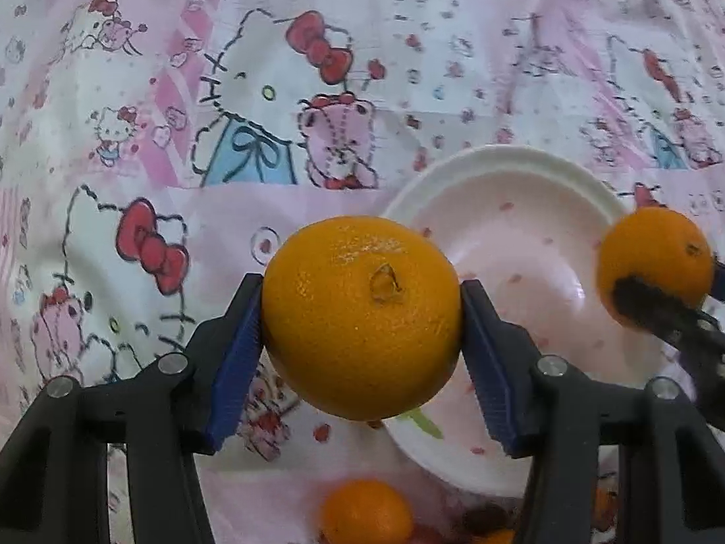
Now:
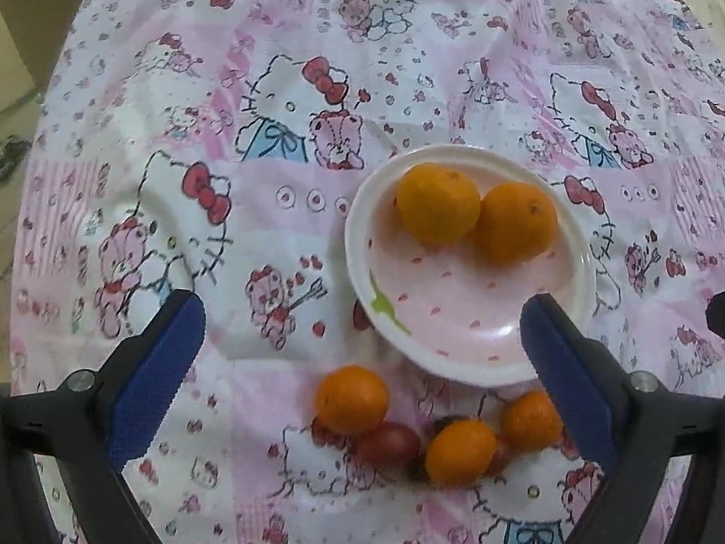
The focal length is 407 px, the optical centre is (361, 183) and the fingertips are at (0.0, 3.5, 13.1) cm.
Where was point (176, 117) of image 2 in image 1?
[104, 127]
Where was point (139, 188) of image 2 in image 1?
[63, 243]
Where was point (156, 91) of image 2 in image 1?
[81, 84]
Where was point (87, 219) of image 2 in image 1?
[14, 277]
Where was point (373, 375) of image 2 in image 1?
[389, 488]
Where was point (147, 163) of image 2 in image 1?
[69, 206]
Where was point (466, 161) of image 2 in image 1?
[520, 169]
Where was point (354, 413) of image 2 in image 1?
[368, 543]
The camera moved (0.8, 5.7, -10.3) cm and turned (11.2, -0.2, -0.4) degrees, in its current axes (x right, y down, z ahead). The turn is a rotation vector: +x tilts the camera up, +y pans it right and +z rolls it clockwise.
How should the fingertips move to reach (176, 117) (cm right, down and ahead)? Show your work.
Same point in image 1: (104, 127)
Lens distortion: large, but it mostly cancels out here
Without the rotation = (104, 127) rotated by (-11.2, 0.2, 0.4) degrees = (108, 205)
Shift in y = 205 - 117 = 88 px
Pixels from centre = 205 - 183 = 22 px
Depth = (focal length · move down - pixels from centre · move ahead) / shift = (407 · 5.7 - 22 · (-10.3)) / 88 = (2319.9 - (-226.6)) / 88 = 2546.5 / 88 = 28.9 cm
Right of the camera ≈ -14.4 cm
Down from the camera ≈ -5.1 cm
From the fingertips = (right, down, depth) - fingertips = (-14.4, -5.1, 28.9) - (0.0, 3.5, 13.1) = (-14.4, -8.6, 15.8) cm
Between the fingers? no
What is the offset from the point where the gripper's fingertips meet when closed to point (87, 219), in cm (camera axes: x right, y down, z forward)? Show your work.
Same point in image 1: (14, 277)
Lens distortion: too large to triangulate
Depth ≈ 25.4 cm
Right of the camera ≈ -20.6 cm
Down from the camera ≈ 2.7 cm
From the fingertips = (right, down, depth) - fingertips = (-20.6, 2.7, 25.4) - (0.0, 3.5, 13.1) = (-20.6, -0.8, 12.3) cm
Between the fingers? no
